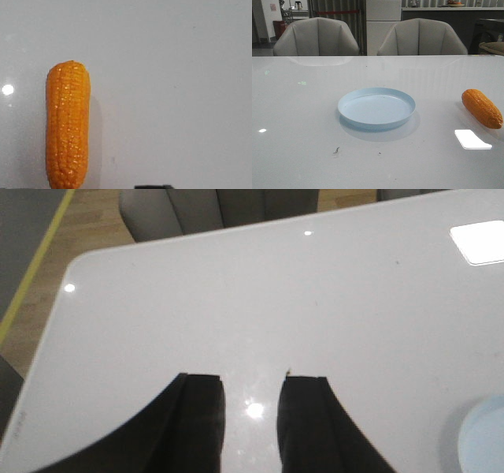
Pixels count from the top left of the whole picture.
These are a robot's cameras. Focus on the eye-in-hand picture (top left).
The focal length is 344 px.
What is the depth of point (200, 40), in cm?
39.3
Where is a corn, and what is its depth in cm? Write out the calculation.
Position in the image: (67, 129)
Edge pixels: (45, 130), (89, 130)
Apparent span = 89 − 45 = 44 px
True span ≈ 4.0 cm
Depth = focal length × true span / apparent span = 344 × 4.0 / 44 = 31.3 cm
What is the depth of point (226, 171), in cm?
32.9
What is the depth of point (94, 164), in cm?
33.6
